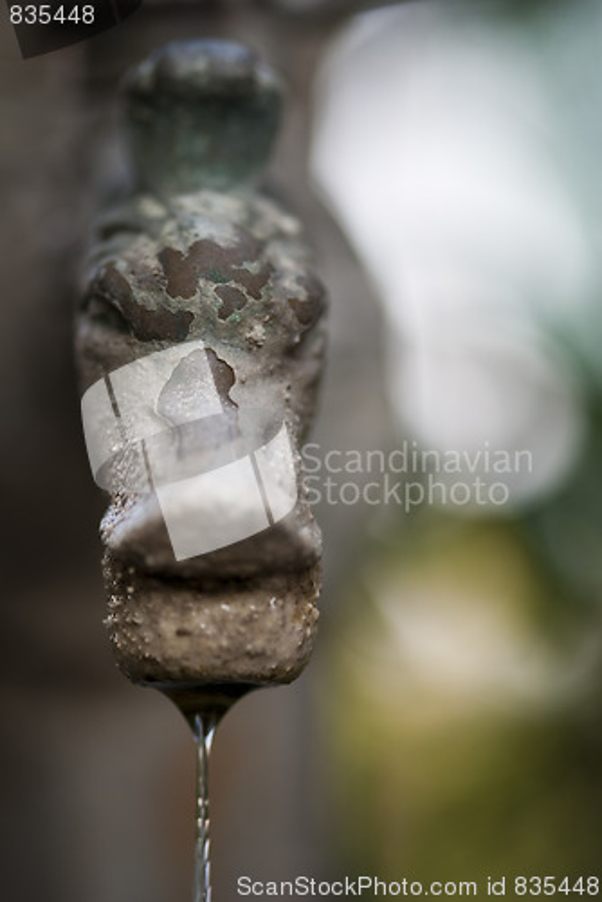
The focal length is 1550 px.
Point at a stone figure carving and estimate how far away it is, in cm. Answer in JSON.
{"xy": [202, 383], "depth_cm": 21.0}
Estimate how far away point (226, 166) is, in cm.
25.7
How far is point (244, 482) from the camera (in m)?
0.192
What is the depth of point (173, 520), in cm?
19.2
